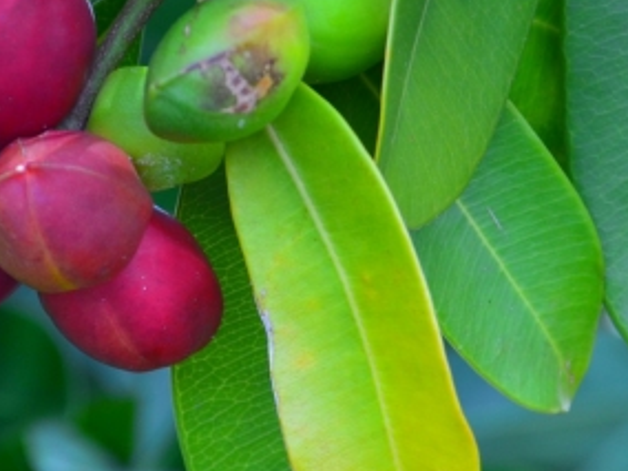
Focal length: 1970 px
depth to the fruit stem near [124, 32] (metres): 0.336
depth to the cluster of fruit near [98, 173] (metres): 0.309
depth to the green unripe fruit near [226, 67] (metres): 0.306
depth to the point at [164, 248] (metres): 0.326
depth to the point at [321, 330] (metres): 0.328
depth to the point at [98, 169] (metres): 0.309
